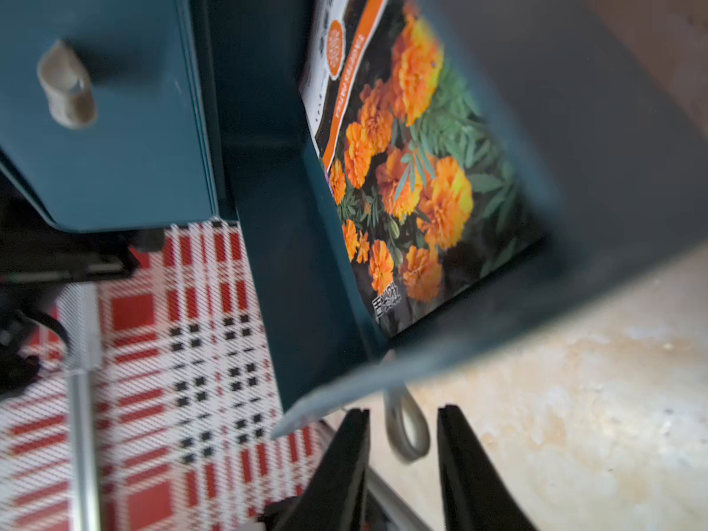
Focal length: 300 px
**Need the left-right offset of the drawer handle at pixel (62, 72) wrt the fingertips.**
Left by 11.2cm.

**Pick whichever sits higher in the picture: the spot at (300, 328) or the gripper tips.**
The spot at (300, 328).

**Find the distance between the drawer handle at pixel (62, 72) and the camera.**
9.8cm.

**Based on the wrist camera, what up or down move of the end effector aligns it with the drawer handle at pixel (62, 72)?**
Up by 9.6cm.

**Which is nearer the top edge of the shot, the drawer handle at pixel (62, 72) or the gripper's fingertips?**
The drawer handle at pixel (62, 72).

